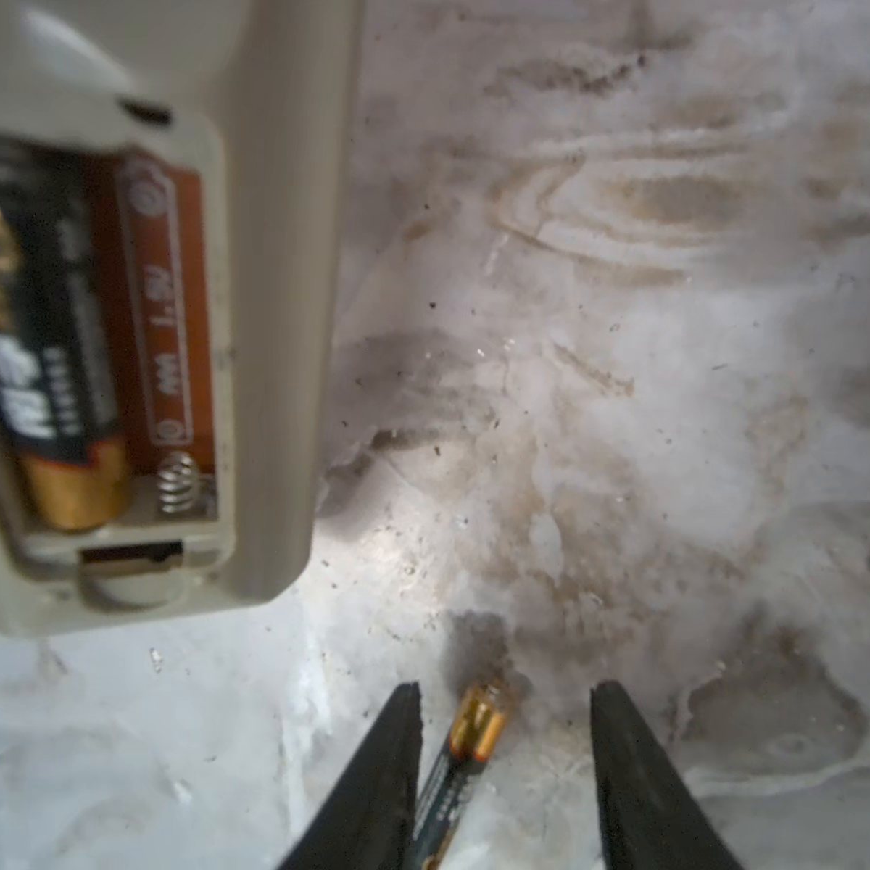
The loaded battery seen at (33, 340) and the black battery seen at (463, 762) differ in distance from the gripper's fingertips, and the farther object is the loaded battery.
Toward the black battery seen at (463, 762), the spring seen at (179, 483) must move in the image in this vertical direction: down.
If the robot picked up the black battery seen at (463, 762), it would carry it to the spring seen at (179, 483) by moving it to the left in the frame.
Relative to the black battery seen at (463, 762), the spring seen at (179, 483) in camera depth is closer.
